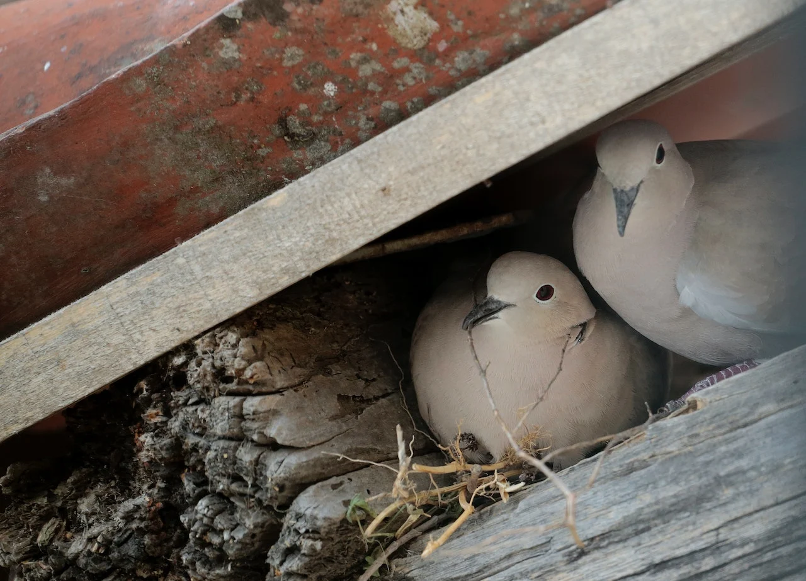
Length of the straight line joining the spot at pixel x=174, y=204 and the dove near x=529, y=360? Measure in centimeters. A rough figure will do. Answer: Best guess: 17 cm.
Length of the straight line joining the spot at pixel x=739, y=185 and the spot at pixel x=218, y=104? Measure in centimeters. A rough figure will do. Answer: Best guess: 21 cm.
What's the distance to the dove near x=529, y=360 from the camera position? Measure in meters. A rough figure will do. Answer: Approximately 0.42 m.
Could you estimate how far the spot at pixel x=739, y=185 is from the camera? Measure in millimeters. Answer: It's 396 mm away.
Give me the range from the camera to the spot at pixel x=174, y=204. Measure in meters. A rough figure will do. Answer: I'd say 0.36 m.
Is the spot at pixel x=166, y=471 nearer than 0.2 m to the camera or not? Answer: no
